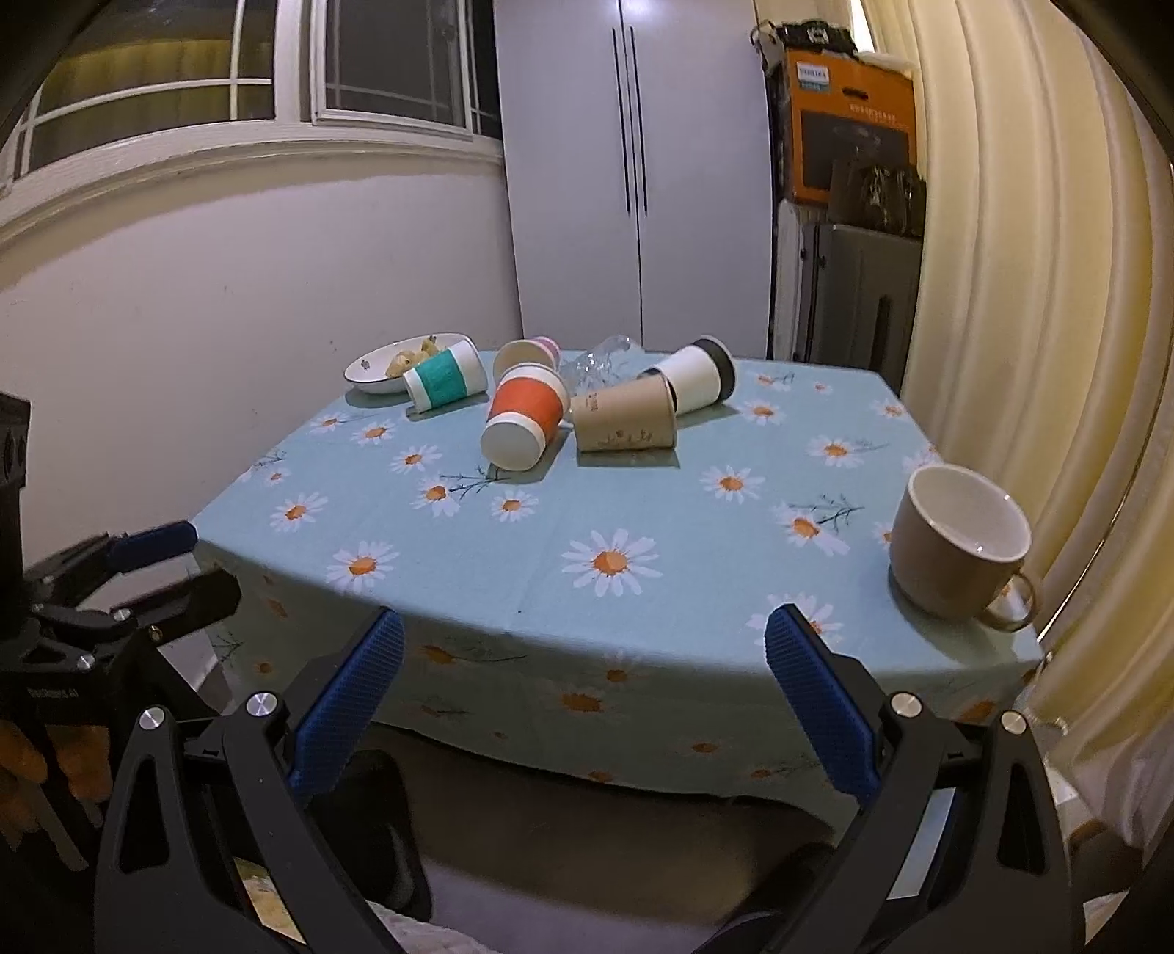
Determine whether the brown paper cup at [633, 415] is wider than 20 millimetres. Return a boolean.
True
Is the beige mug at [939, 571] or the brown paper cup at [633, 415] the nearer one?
The beige mug
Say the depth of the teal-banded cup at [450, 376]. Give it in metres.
~0.509 metres
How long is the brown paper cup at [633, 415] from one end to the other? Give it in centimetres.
~8.7 centimetres
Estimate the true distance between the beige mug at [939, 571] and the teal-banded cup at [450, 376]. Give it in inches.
~20.2 inches
